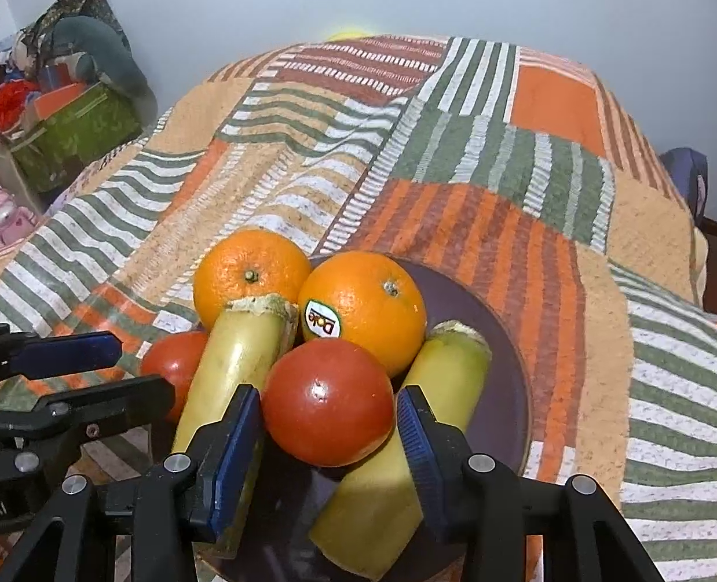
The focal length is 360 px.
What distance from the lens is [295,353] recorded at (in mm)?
120

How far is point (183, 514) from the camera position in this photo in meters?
0.058

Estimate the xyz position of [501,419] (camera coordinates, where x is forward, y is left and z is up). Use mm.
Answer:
(146, -66, -57)

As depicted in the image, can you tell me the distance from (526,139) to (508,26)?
91.0cm

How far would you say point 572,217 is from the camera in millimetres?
260

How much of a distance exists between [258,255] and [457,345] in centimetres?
10.4

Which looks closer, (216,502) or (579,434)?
(216,502)

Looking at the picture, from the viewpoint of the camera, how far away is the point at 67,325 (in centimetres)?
22.2

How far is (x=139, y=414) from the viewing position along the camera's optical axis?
106 mm

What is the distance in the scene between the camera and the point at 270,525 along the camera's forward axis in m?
0.129

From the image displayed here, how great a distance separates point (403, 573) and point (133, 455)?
155mm

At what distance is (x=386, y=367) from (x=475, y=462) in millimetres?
77

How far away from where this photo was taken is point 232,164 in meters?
0.314

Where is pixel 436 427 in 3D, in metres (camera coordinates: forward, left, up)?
(0.093, -0.022, -0.038)

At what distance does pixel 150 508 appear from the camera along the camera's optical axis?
2.13 inches

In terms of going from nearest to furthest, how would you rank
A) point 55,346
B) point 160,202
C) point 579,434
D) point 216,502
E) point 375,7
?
1. point 216,502
2. point 55,346
3. point 579,434
4. point 160,202
5. point 375,7

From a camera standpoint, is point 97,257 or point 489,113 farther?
point 489,113

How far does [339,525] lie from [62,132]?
1474 mm

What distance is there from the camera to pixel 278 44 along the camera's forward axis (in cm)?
100.5

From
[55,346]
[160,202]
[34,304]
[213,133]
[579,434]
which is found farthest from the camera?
[213,133]

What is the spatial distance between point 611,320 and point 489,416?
0.370ft

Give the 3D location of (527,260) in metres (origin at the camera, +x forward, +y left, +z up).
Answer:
(0.235, -0.120, 0.023)

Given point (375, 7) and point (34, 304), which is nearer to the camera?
point (34, 304)
